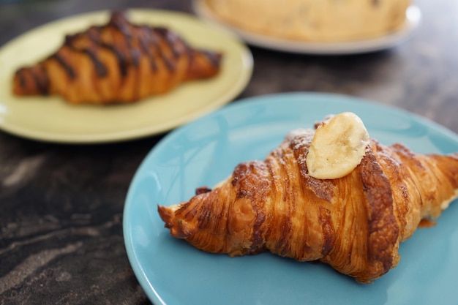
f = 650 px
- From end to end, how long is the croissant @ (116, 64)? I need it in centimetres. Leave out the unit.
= 14.8
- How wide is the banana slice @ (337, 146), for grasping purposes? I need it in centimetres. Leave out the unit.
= 2.7
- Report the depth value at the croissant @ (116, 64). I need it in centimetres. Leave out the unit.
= 46.0
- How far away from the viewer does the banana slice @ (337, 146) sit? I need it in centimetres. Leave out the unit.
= 32.2
